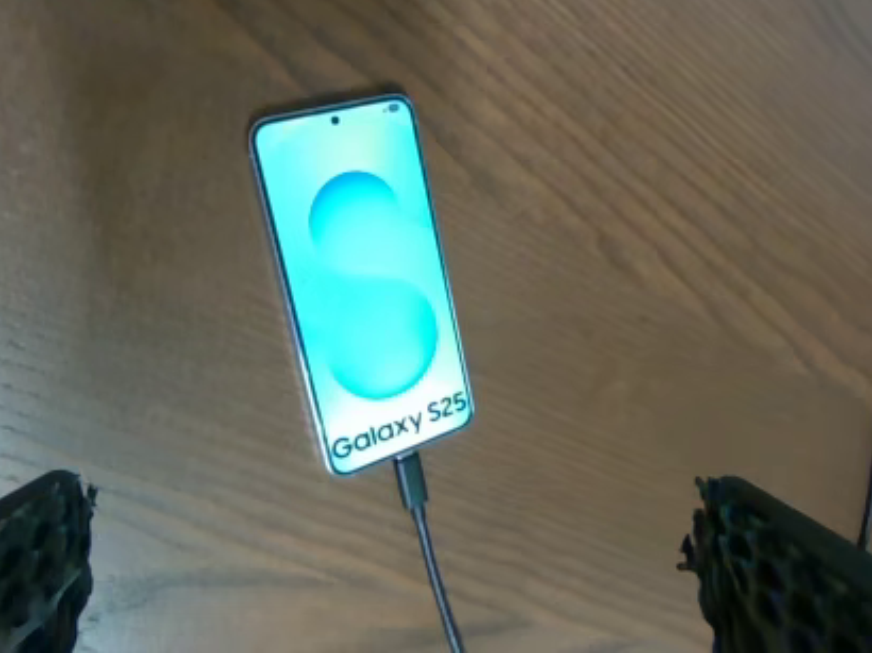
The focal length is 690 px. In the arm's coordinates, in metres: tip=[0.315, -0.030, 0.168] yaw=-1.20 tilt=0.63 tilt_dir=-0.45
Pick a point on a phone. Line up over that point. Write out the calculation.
Phone: pixel (334, 152)
Going straight down, the gripper lands at: (157, 343)
Offset right in the image ≈ 0.065 m
Offset up in the image ≈ 0.072 m
Image right, in the arm's axes = (cos(yaw), sin(yaw)) = (cos(-1.20), sin(-1.20)) = (0.362, -0.932)
Image up, in the arm's axes = (-sin(yaw), cos(yaw)) = (0.932, 0.362)
Move = offset right × image right + offset up × image up = 0.065 × (0.362, -0.932) + 0.072 × (0.932, 0.362) = (0.091, -0.035) m
New position = tip + move = (0.315, -0.030) + (0.091, -0.035) = (0.406, -0.065) m
Distance to move = √(0.091² + (-0.035)²) = 0.097 m
Already lined up (within 0.02 m)? 0.097 ≥ 0.02, so no
